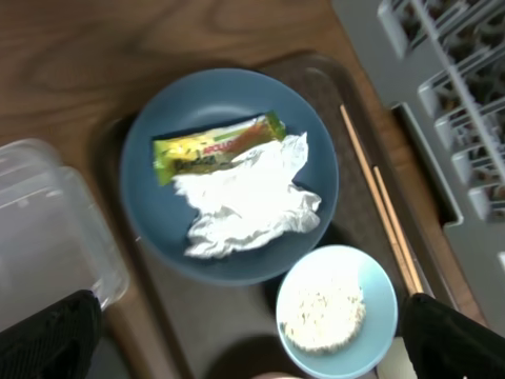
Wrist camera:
Operator: The dish near (221, 96) width?
Robot: 20.3 cm.
Operator: Tell me the distance from the viewpoint to the dish near (221, 96).
Robot: 34.9 cm.
Operator: What's the as-the-crow-flies distance from the dish near (221, 96) to the light blue bowl near (334, 259)?
Robot: 19.9 cm.
Operator: depth of the rice near (324, 315)
Robot: 34.5 cm.
